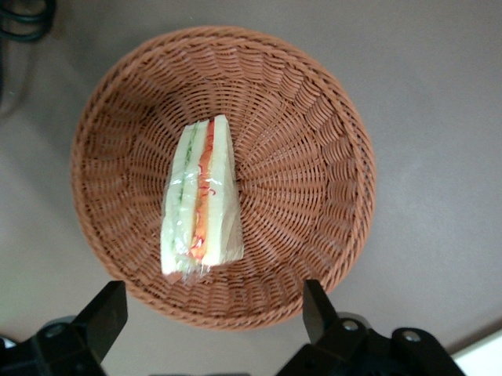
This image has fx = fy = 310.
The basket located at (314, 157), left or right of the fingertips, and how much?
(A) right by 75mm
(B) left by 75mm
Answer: A
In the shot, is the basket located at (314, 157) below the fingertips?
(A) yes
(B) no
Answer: B
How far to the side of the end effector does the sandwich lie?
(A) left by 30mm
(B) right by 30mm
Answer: A
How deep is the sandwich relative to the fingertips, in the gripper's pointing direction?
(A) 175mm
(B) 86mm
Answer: B
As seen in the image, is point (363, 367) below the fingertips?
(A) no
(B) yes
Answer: B
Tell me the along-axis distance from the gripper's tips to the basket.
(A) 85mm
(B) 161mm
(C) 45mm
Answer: B
